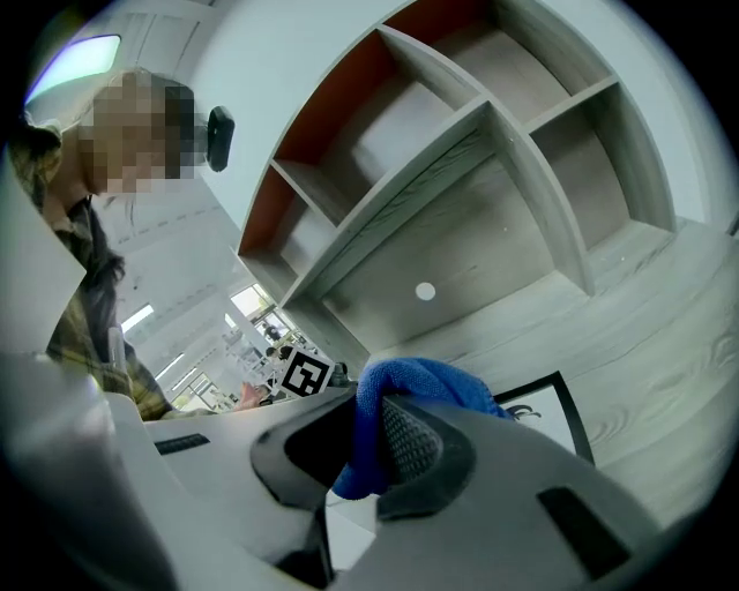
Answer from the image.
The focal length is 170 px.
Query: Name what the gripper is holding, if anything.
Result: A blue cloth
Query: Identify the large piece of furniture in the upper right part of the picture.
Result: A wooden shelf unit with empty compartments
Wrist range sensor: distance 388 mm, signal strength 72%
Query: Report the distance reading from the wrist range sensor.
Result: 388 mm
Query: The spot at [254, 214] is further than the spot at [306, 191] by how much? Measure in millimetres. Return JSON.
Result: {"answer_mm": 78}
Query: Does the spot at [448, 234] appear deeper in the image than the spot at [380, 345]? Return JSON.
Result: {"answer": false}
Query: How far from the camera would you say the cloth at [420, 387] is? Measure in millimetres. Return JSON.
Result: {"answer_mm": 92}
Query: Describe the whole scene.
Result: A fisheye view shows a gripper holding a blue cloth in front of an empty wooden shelf unit with several compartments. A person in a plaid shirt, with their face pixelated, is on the left, and a bright room with ceiling lights stretches out behind them. A black-and-white square marker is visible near the gripper.
